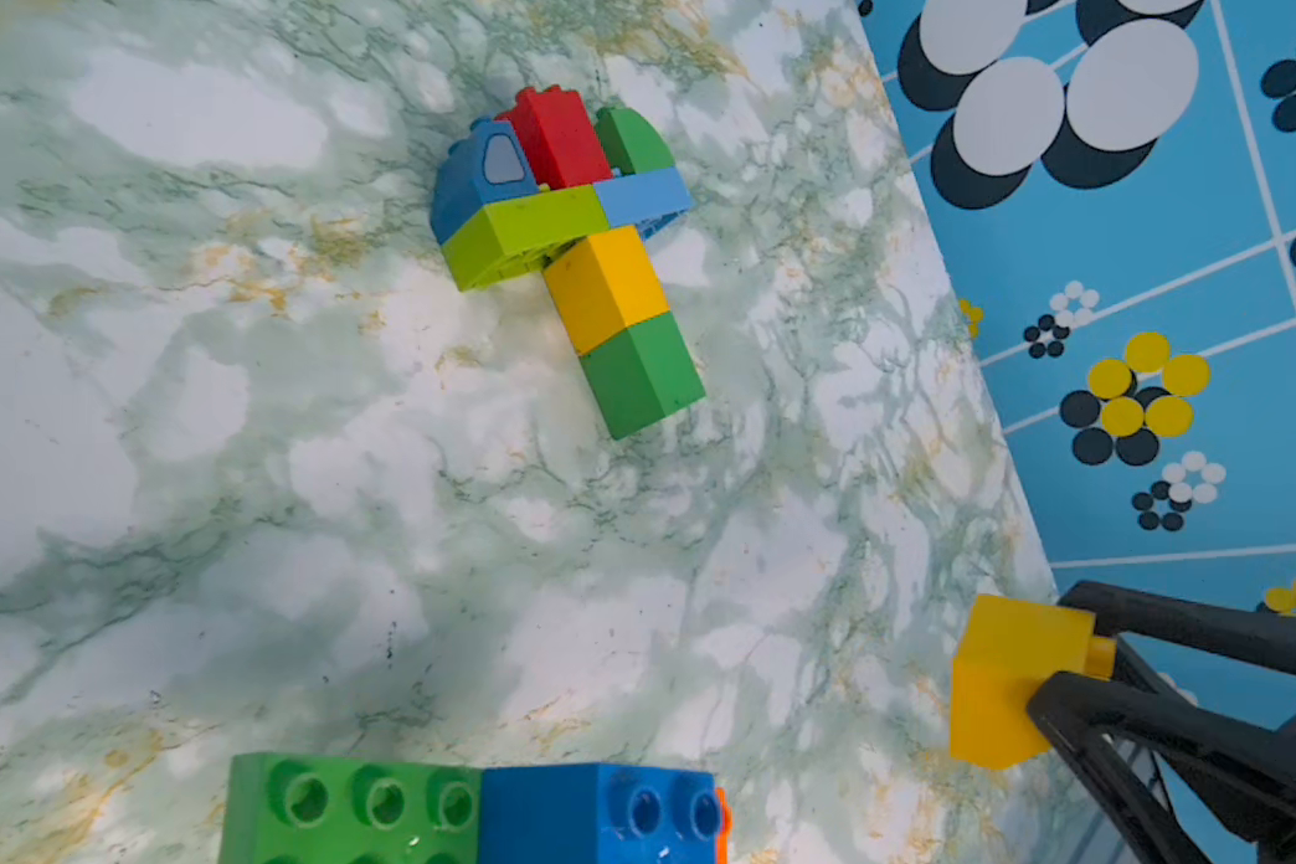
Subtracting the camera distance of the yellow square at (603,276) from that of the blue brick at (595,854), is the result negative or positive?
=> Negative.
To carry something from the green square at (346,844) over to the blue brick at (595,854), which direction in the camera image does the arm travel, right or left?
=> Right.
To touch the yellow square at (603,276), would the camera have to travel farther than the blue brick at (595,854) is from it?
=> Yes.
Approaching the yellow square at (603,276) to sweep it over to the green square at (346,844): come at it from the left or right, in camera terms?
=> Right.
